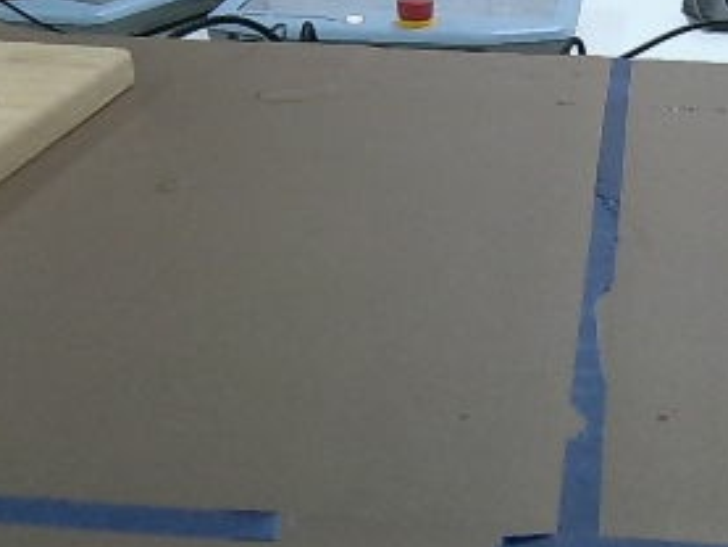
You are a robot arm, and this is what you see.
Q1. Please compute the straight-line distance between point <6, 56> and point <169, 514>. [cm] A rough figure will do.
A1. 35

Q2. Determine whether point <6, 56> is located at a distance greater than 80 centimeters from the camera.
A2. no

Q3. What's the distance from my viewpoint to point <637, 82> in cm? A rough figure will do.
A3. 59

